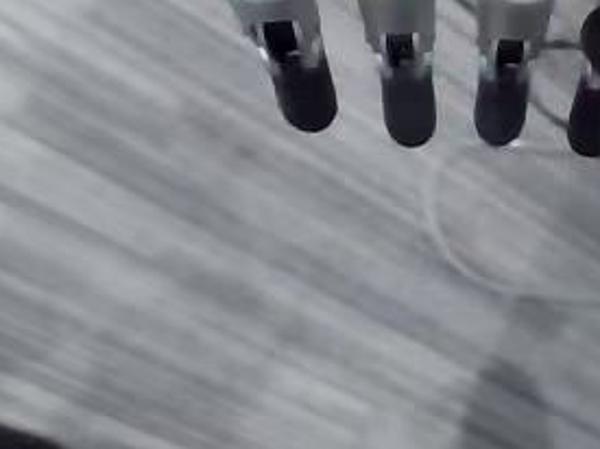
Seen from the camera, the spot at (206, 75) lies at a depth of 64 centimetres.
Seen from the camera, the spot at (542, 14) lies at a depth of 12 centimetres.
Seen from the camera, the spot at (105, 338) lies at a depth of 59 centimetres.
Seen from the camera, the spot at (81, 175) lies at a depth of 60 centimetres.
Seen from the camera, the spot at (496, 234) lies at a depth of 69 centimetres.
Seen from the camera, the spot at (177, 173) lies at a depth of 62 centimetres.
